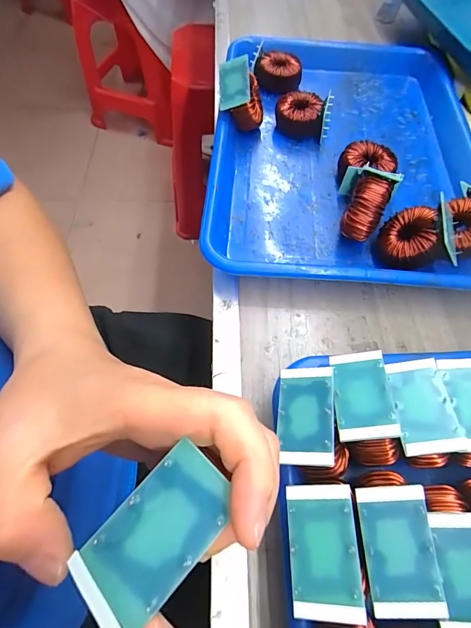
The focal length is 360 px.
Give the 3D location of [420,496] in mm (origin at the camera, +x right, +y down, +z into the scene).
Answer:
(85, 83, 167)

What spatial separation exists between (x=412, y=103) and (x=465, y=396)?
353mm

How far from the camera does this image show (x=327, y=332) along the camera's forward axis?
0.274m

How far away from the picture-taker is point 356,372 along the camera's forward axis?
8.09 inches

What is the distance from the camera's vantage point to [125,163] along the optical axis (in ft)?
4.512

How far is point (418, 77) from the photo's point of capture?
0.405m

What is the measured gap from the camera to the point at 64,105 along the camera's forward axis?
4.991ft

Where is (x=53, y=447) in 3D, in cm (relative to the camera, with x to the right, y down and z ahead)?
(-6.1, 4.5, 13.0)

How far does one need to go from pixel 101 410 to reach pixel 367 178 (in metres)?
0.245

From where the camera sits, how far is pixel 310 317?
0.279m

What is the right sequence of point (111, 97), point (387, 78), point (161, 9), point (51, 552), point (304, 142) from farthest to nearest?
point (111, 97) > point (161, 9) > point (387, 78) > point (304, 142) > point (51, 552)

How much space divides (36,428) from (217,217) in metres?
0.209

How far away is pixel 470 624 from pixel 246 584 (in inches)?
4.23

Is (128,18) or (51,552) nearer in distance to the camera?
(51,552)

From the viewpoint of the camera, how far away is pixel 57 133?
1.531 meters

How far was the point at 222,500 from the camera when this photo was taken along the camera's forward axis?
126 mm

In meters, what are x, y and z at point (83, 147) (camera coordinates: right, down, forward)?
(-0.622, -0.690, 1.493)

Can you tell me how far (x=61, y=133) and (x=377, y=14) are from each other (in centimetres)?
143.2

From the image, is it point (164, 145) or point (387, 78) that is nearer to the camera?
point (387, 78)

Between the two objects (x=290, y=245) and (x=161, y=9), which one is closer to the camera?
(x=290, y=245)

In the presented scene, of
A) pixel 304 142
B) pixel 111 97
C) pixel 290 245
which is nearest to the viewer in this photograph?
pixel 290 245

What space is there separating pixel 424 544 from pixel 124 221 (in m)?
1.301

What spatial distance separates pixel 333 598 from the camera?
0.158 meters
